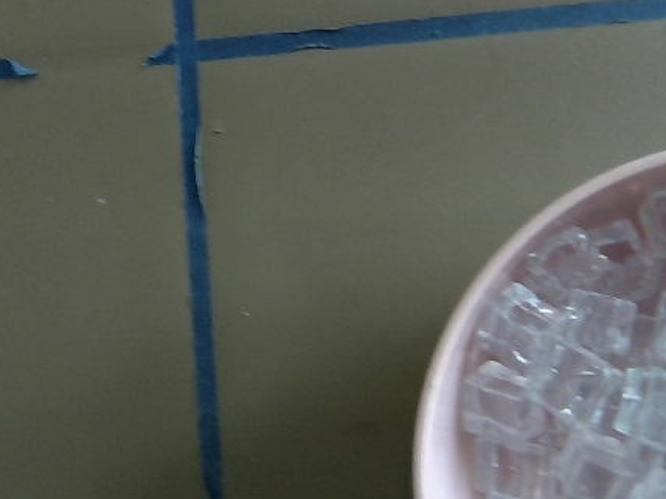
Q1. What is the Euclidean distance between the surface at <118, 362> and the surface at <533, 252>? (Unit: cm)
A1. Best guess: 19.6cm.

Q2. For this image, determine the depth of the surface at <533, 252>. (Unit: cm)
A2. Around 25.8cm.

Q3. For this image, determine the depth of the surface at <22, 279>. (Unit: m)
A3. About 0.343m.

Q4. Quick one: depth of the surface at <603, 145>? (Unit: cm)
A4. Estimated at 30.6cm.

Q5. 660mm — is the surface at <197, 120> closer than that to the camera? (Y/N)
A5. Y

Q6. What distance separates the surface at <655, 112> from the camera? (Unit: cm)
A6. Its depth is about 30.2cm.

